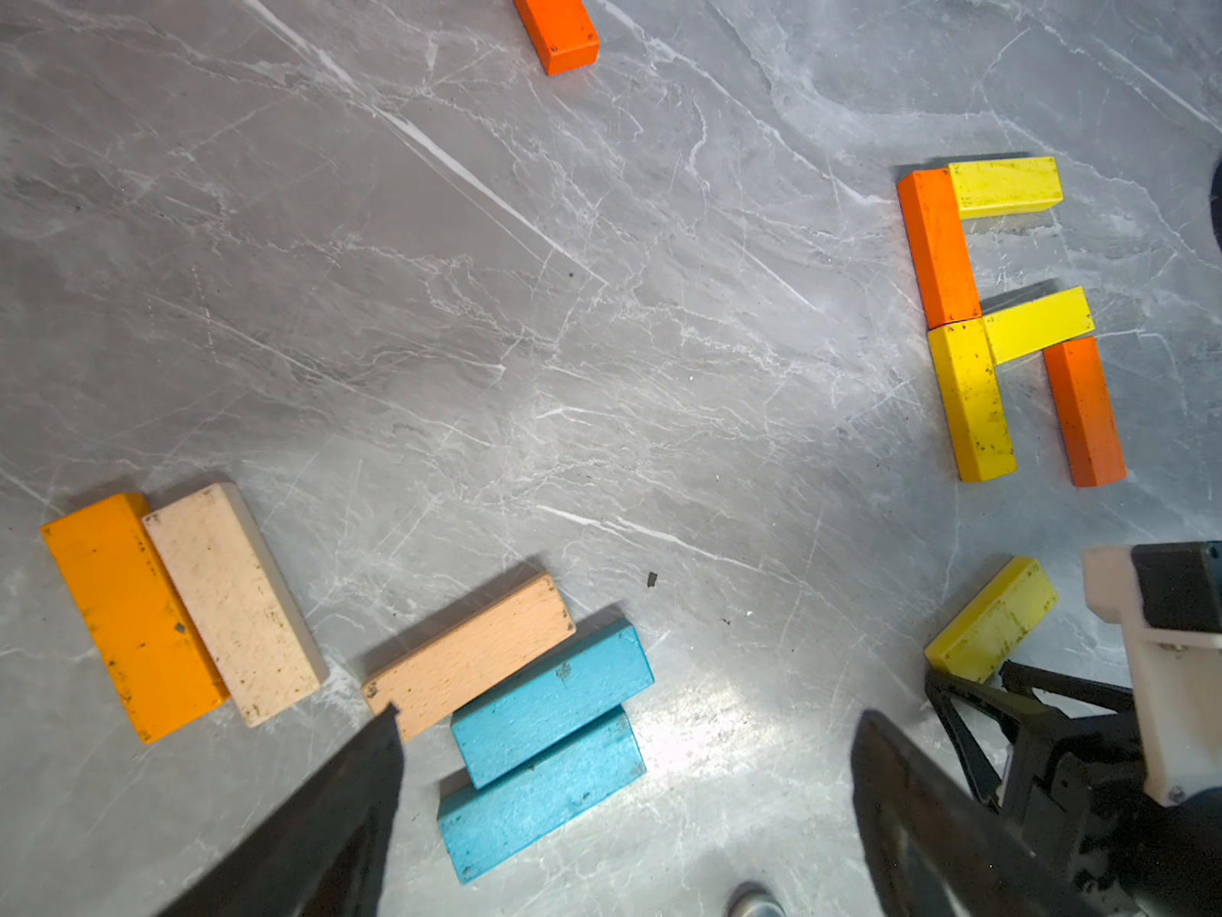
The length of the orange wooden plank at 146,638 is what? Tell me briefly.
It measures roughly 3.4 in.
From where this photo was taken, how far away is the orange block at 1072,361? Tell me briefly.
13.1 in.
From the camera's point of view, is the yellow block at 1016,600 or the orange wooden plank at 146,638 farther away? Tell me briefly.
The yellow block, by depth.
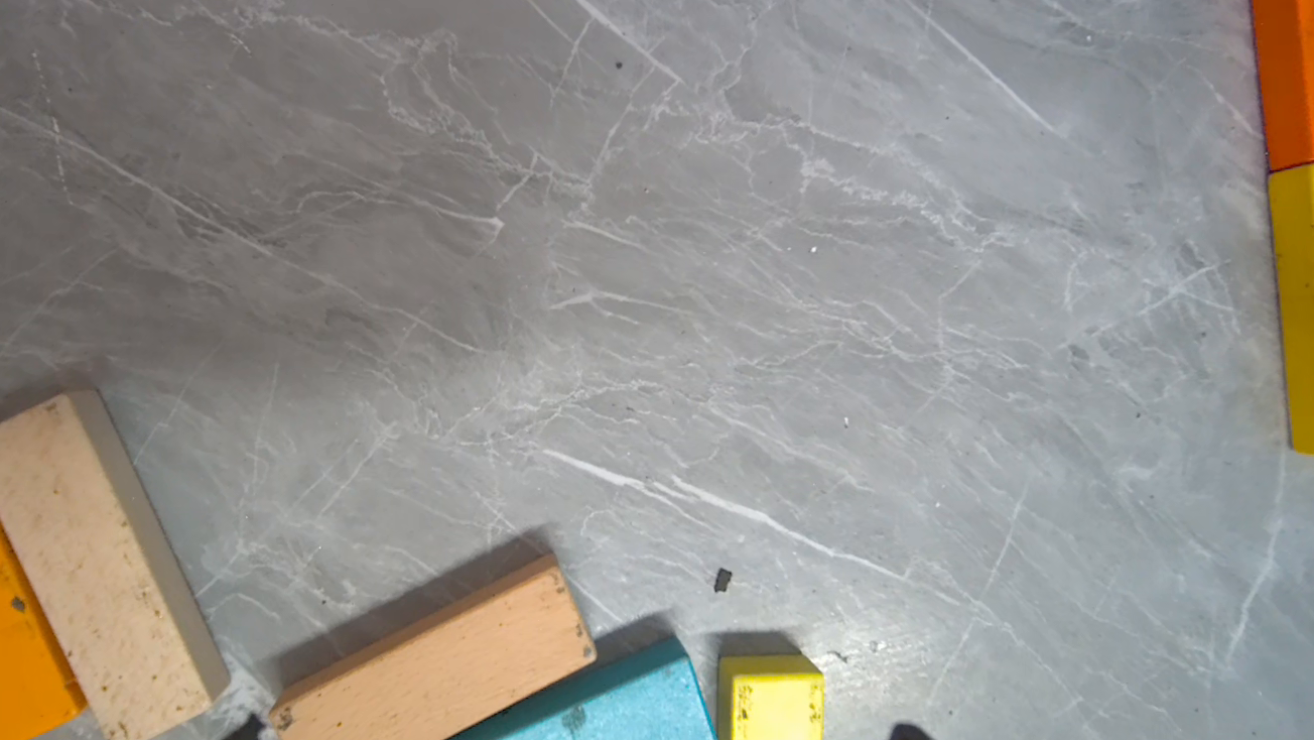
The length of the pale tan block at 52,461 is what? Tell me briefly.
It measures roughly 3.5 in.
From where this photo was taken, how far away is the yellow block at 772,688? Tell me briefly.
8.0 in.
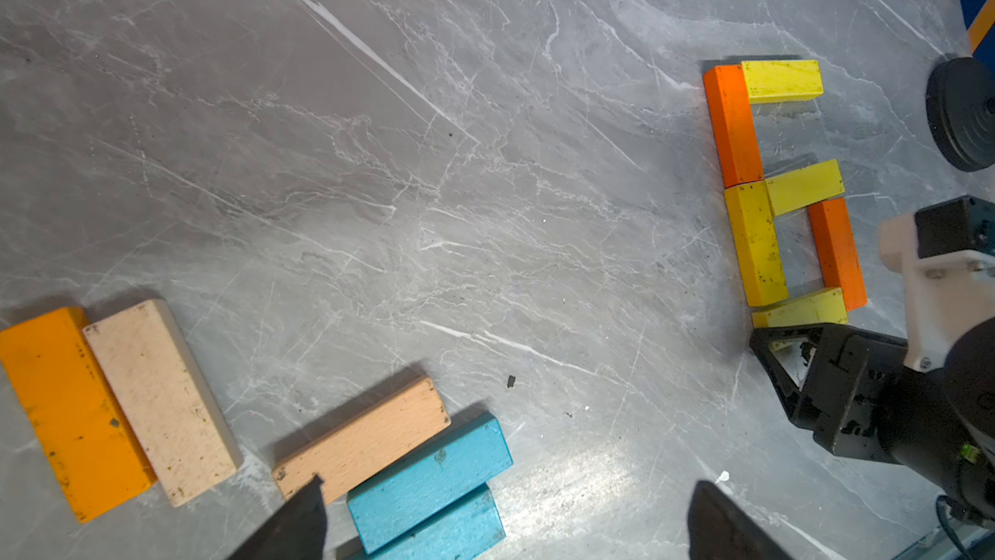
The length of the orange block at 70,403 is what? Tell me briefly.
It measures roughly 3.4 in.
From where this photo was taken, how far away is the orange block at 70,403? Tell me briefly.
7.3 in.
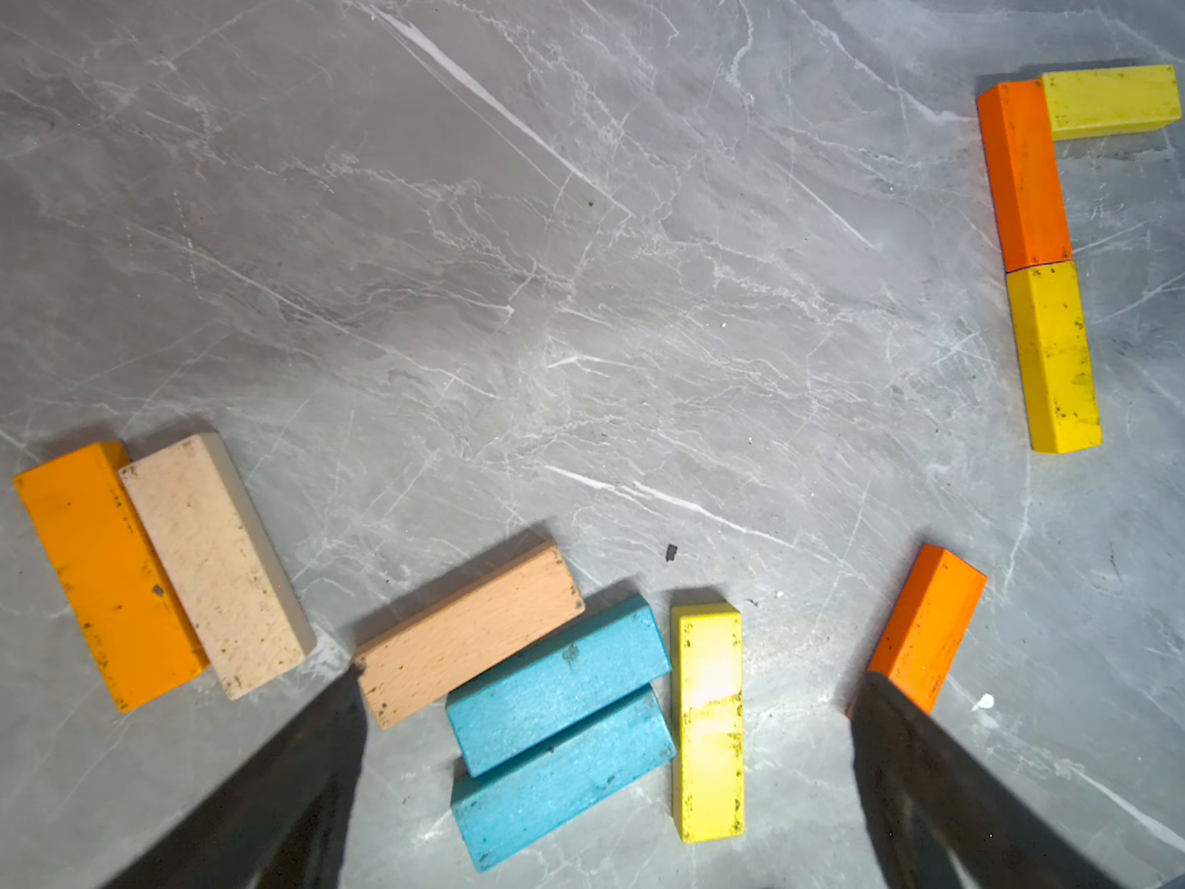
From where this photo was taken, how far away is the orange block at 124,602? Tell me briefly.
7.5 in.
